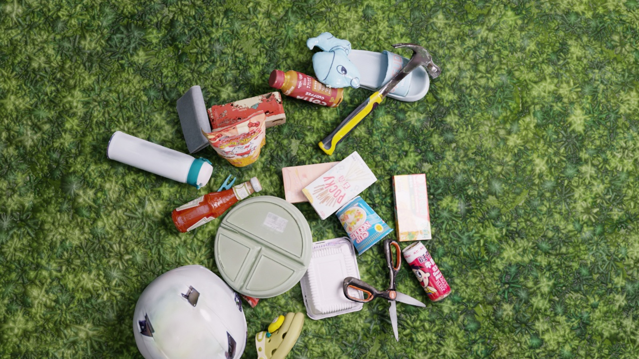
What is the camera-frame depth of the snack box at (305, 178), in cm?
107.2
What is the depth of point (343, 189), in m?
1.03
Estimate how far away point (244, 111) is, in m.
1.01
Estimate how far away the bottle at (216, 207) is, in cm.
102.7
